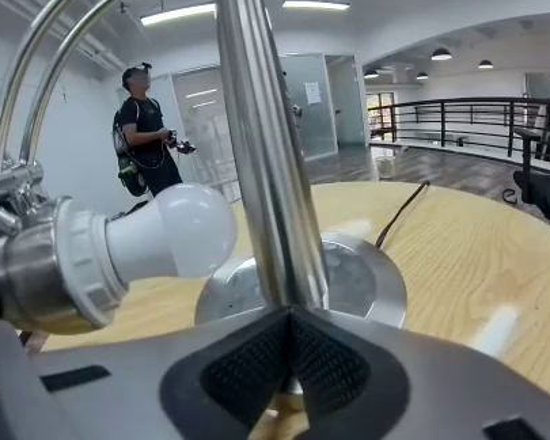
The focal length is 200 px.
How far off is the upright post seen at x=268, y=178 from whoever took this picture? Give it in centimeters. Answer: Roughly 9.7 centimeters from the viewpoint.
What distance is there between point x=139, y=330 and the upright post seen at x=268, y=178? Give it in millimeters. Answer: Somewhere around 186 millimeters.
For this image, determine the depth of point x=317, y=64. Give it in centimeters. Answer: Its depth is about 377.8 centimeters.
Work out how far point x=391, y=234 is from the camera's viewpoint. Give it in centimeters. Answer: I'd say 22.0 centimeters.
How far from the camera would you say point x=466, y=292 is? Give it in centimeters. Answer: Close to 12.2 centimeters.
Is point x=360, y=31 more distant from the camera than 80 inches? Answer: Yes.
